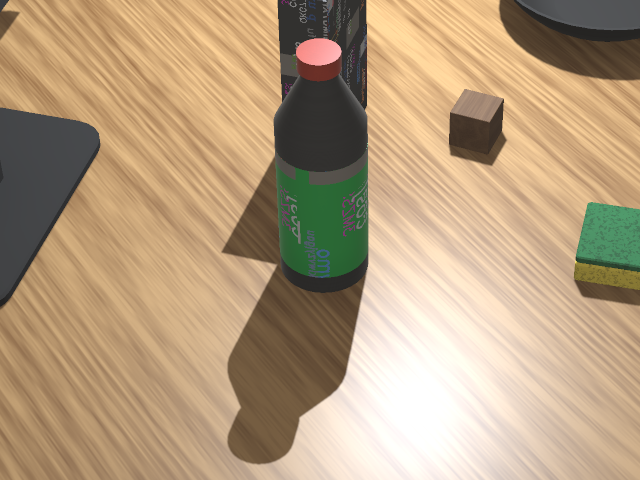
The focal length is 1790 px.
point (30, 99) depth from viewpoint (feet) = 5
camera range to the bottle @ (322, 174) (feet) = 4
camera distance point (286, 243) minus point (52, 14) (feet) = -1
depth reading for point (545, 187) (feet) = 4
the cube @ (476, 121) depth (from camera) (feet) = 5
